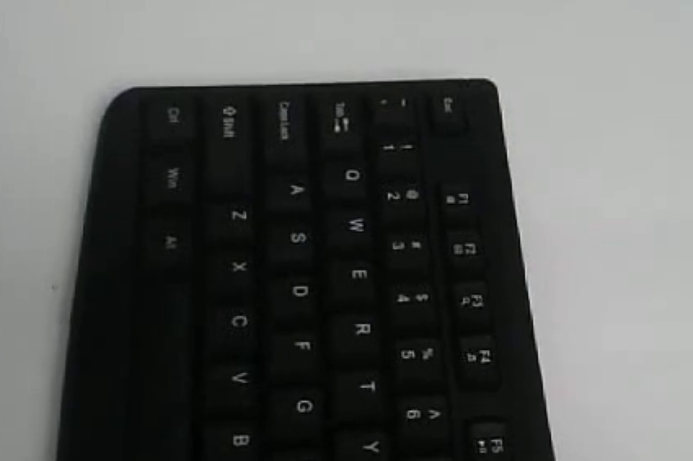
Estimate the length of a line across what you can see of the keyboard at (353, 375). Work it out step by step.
Real size ≈ 14.6 cm
Edges: (61, 421), (533, 347)
Size in pixels = √((533 − 61)² + (421 − 347)²) = 478 px
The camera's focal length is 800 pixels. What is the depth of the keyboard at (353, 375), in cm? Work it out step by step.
Depth = focal length × real size / size in pixels = 800 × 14.6 / 478 = 24.4 cm
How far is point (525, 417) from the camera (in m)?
0.246
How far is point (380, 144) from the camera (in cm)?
27.7
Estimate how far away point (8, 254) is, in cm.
27.4
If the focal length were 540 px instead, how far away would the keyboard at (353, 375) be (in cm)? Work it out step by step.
Depth = focal length × real size / size in pixels = 540 × 14.6 / 478 = 16.5 cm
